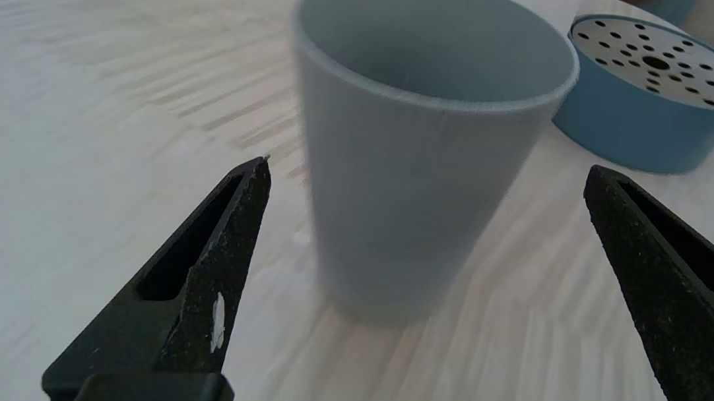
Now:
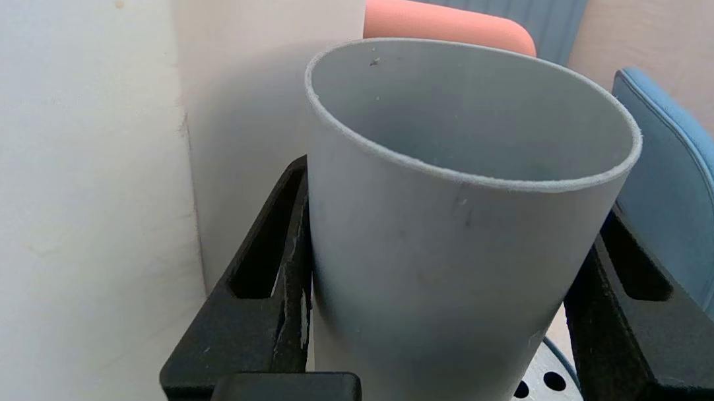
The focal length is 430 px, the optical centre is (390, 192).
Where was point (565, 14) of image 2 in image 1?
out of view
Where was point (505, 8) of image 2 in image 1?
out of view
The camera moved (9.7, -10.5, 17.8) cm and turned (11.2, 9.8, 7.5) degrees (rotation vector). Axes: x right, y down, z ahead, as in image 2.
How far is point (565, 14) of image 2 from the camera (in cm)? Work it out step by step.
Same point in image 1: out of view, so can't triangulate
Estimated depth: about 111.2 cm
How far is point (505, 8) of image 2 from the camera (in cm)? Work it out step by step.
Same point in image 1: out of view, so can't triangulate
Estimated depth: about 116.7 cm
